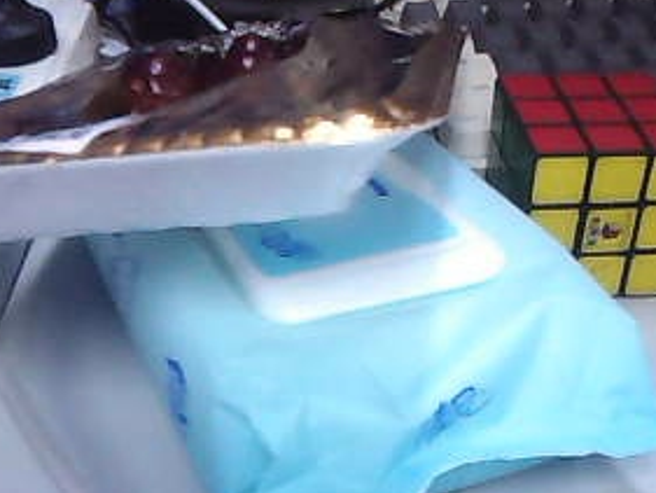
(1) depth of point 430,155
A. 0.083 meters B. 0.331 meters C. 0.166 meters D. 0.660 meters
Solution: B. 0.331 meters
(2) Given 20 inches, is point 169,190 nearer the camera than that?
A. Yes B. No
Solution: A. Yes
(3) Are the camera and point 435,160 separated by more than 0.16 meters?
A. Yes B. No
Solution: A. Yes
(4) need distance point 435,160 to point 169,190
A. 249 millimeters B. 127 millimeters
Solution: B. 127 millimeters
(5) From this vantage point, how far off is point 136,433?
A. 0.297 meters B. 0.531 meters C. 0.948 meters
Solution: A. 0.297 meters
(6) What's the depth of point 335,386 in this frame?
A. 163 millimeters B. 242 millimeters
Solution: B. 242 millimeters
